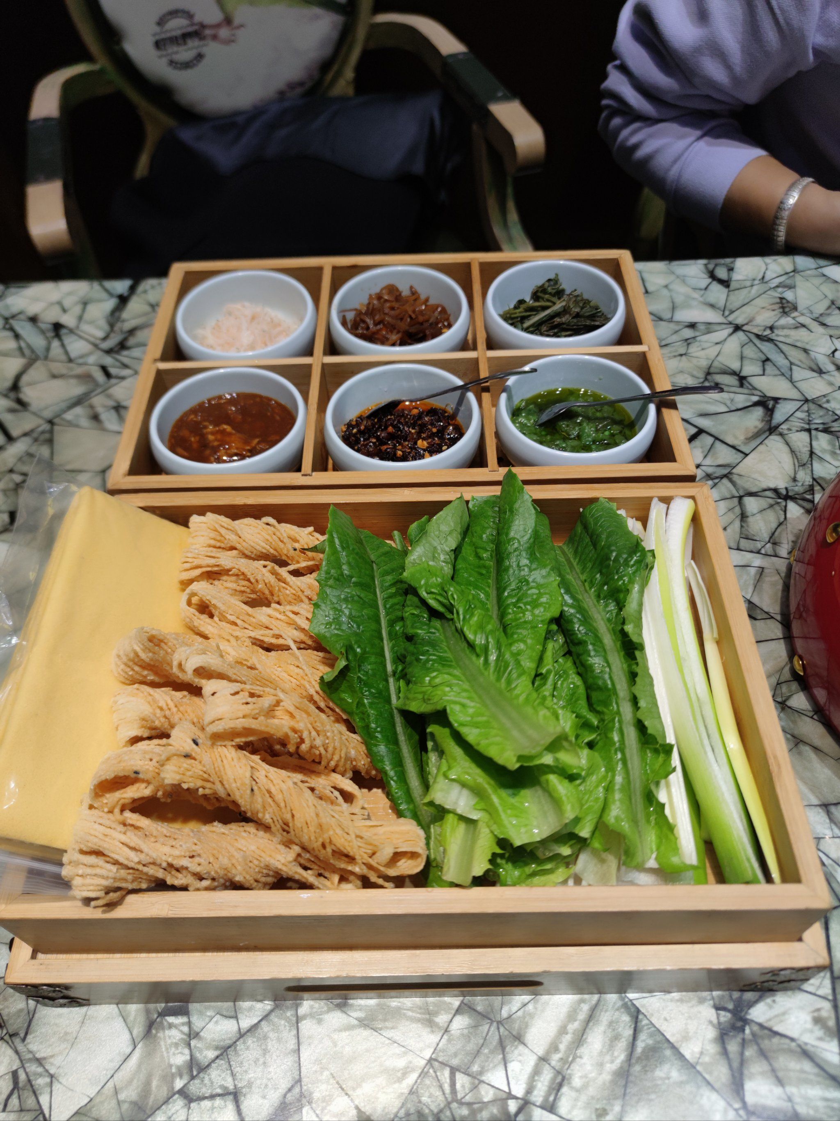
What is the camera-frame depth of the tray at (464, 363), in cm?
49.3
